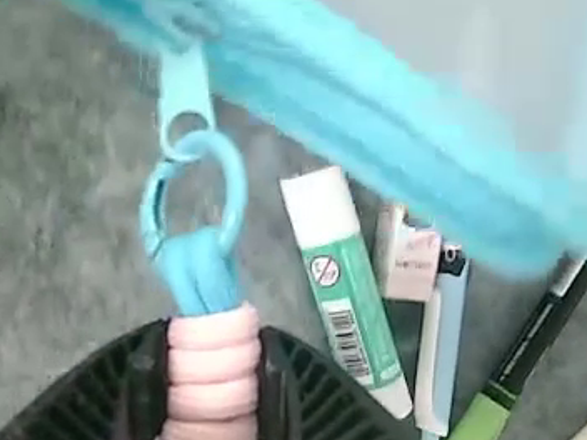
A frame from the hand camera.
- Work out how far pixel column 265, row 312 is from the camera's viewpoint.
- Maybe 23.8 cm.
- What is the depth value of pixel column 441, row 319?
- Depth: 24.6 cm.
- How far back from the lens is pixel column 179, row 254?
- About 13.9 cm.
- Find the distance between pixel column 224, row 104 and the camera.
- 23.1 cm from the camera.
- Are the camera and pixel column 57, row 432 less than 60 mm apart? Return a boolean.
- False
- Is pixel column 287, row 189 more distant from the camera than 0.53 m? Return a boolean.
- False
